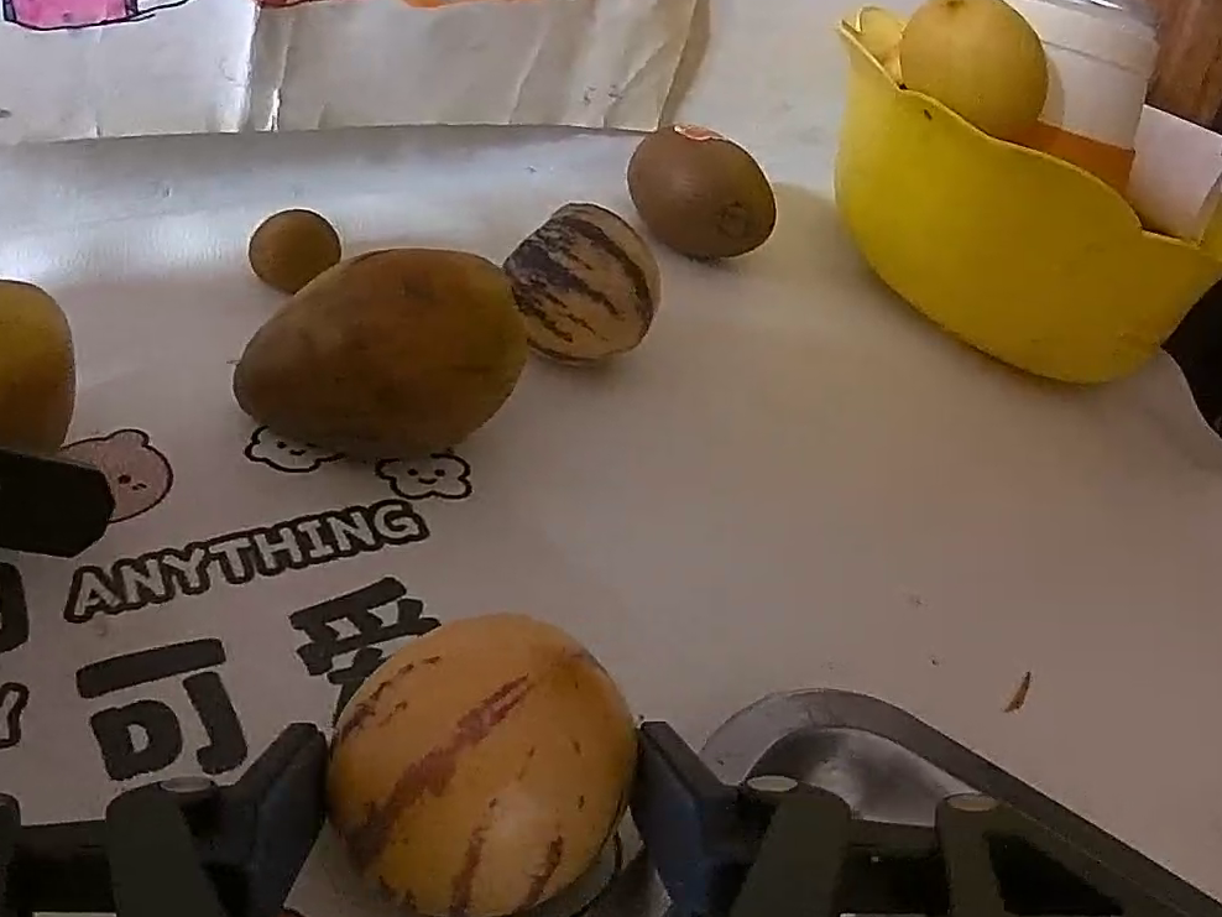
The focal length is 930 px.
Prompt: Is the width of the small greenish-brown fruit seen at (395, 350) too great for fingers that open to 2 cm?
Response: yep

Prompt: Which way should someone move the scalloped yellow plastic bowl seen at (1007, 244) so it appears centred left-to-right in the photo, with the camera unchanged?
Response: left

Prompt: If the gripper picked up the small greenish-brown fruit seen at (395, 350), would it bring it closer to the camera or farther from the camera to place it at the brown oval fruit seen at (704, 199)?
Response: farther

